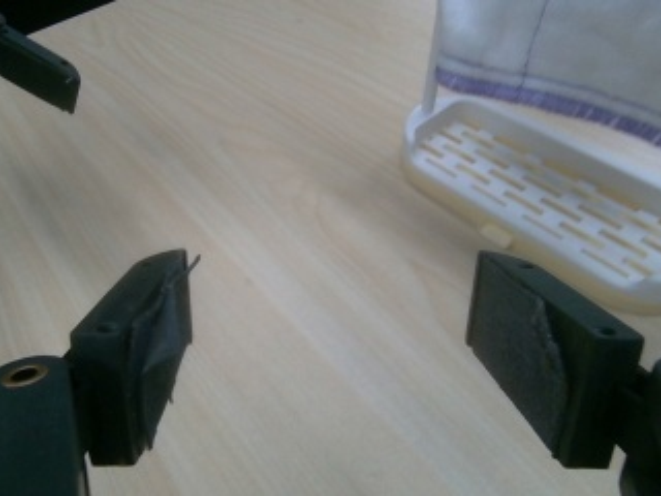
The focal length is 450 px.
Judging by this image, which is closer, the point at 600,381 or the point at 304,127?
the point at 600,381

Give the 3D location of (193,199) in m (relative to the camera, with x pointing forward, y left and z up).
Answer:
(0.271, 0.085, 0.030)

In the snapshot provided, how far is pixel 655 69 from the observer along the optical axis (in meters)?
0.157

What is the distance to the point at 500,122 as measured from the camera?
0.276 metres

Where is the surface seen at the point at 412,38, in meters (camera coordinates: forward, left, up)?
(0.376, -0.066, 0.173)

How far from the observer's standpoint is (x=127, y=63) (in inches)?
14.69

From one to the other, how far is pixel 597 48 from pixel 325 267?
0.145 m

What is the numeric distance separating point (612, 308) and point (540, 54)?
0.123m

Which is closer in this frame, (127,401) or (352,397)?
(127,401)

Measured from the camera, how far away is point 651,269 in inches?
8.63

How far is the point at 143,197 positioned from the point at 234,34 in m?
0.202

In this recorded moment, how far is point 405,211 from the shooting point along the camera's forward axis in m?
0.260

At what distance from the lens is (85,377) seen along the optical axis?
63 mm

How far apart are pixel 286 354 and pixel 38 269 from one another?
0.507 feet

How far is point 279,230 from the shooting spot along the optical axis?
25.5 cm

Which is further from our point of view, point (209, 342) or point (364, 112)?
point (364, 112)

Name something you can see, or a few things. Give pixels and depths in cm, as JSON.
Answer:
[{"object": "cloth", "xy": [595, 52], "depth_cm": 16.2}, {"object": "rack", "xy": [564, 207], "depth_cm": 24.4}]

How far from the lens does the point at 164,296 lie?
0.257 ft
